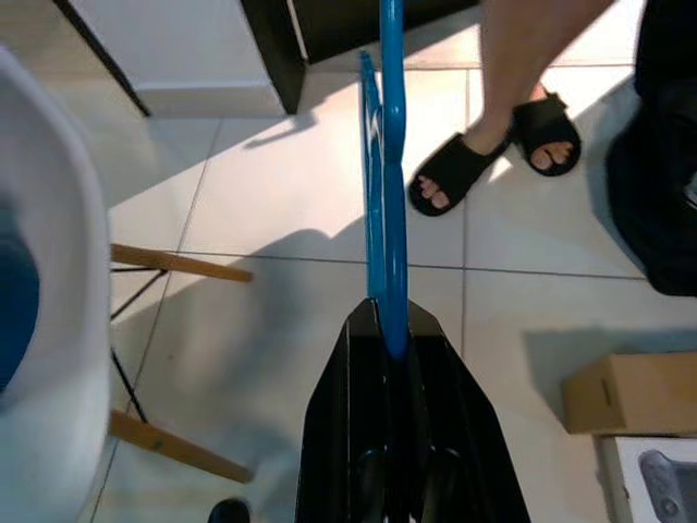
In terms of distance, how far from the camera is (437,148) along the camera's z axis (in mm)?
849

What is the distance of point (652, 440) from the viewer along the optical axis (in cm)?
58.0

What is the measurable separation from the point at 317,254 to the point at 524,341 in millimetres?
393

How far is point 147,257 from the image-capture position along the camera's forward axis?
675 mm

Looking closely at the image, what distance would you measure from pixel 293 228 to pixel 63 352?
21.29 inches

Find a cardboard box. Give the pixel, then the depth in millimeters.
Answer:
(632, 393), 485 millimeters

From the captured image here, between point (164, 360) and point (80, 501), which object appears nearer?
point (80, 501)

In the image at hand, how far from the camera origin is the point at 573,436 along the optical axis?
64.2cm

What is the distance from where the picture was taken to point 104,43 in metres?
0.866

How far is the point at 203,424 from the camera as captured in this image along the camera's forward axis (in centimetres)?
74.1

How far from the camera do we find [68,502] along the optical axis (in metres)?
0.325

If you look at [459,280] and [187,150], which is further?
[187,150]

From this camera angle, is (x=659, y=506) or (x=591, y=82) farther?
(x=591, y=82)

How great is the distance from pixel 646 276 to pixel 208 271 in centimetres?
74.2

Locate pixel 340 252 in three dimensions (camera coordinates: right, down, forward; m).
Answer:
(-0.020, 0.000, 0.832)

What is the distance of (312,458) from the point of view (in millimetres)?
65

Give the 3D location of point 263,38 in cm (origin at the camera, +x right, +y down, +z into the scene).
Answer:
(-16.4, -39.6, 81.6)

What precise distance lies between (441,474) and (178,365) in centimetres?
82.0
